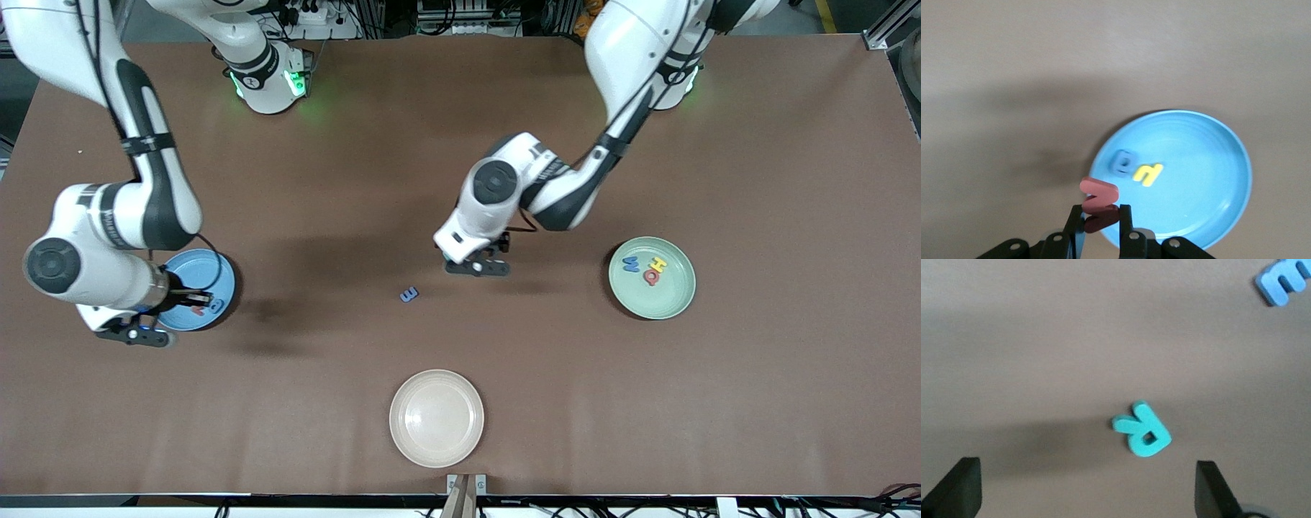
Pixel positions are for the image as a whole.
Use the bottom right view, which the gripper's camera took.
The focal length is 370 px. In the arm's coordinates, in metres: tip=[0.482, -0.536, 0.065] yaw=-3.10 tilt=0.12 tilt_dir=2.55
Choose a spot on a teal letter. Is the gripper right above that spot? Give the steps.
Teal letter: pixel (1143, 430)
Spot straight below the gripper: (1085, 418)
Offset right in the image ≈ 0.038 m
Offset up in the image ≈ -0.008 m
Image right, in the arm's axes = (cos(yaw), sin(yaw)) = (cos(-3.10), sin(-3.10)) = (-0.999, -0.042)
Image up, in the arm's axes = (-sin(yaw), cos(yaw)) = (0.042, -0.999)
Move = offset right · image right + offset up · image up = 0.038 · (-0.999, -0.042) + (-0.008) · (0.042, -0.999) = (-0.038, 0.006) m
Goal = tip + move = (0.482, -0.536) + (-0.038, 0.006) = (0.444, -0.530) m
Length of the move = √((-0.038)² + 0.006²) = 0.038 m
Lined up (within 0.02 m)? 0.038 ≥ 0.02, so no
